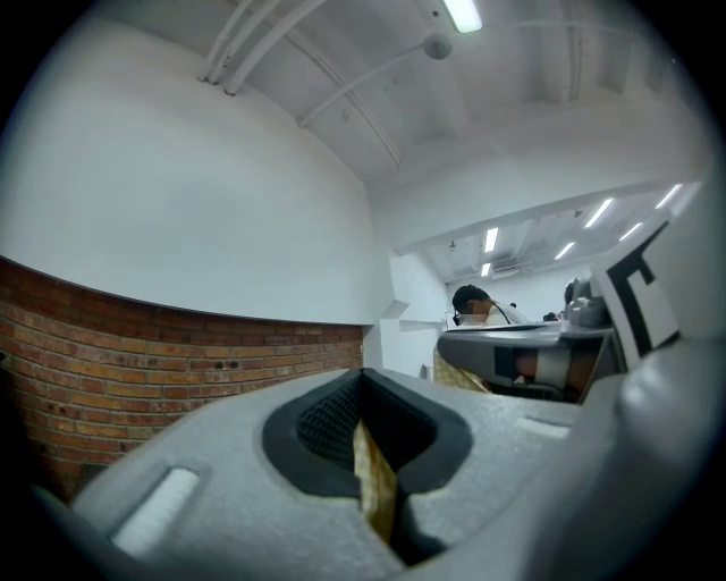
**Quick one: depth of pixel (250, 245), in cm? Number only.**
71.9

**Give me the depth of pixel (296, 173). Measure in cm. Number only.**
103.5

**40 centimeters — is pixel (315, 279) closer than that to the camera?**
No.

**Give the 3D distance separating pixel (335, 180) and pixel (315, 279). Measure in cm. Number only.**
100.7

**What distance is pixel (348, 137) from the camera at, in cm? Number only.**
135.1

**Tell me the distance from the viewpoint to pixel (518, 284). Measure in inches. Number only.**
167.6

